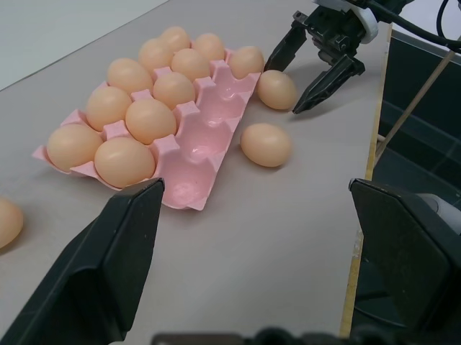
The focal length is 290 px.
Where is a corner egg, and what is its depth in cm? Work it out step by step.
Location: (277, 89)
Opposite edges: (269, 107), (285, 74)
Size in the image = sqrt((285 - 269)**2 + (107 - 74)**2) = 37 px
Real size ~ 3.9 cm
Depth = focal length * real size / size in the image = 290 * 3.9 / 37 = 30.6 cm
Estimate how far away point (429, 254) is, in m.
0.064
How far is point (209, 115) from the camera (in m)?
0.274
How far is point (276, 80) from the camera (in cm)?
29.9
